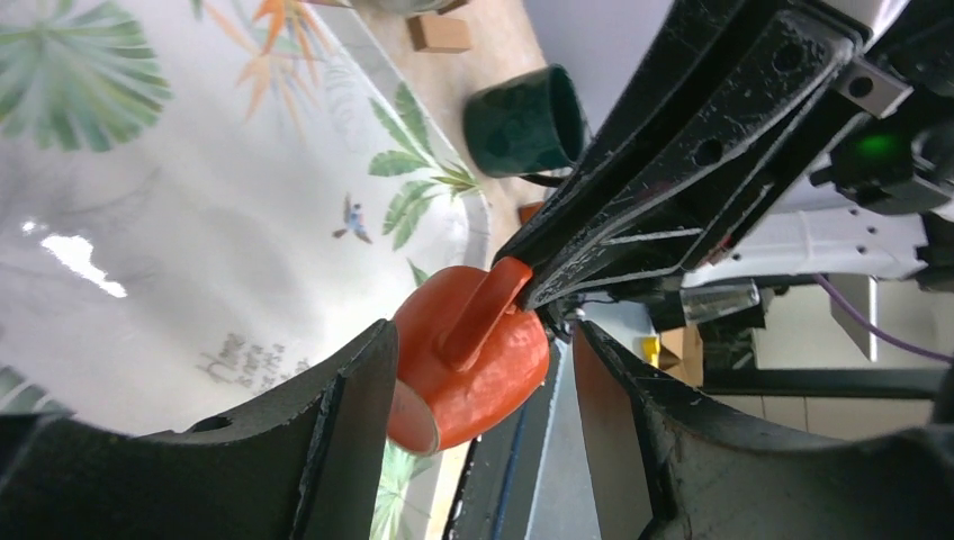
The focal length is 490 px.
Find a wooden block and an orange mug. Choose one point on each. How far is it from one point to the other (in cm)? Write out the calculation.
Wooden block: at (439, 33), depth ≈ 39.4 cm
Orange mug: at (475, 348), depth ≈ 16.3 cm
Gap across the image ≈ 22.1 cm
Depth gap = 39.4 - 16.3 = 23.1 cm
Distance = √(gap across the image² + depth gap²) = √(22.1² + 23.1²) = 32.0 cm
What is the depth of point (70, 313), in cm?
17.0
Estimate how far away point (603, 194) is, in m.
0.171
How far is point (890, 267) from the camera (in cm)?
41.6
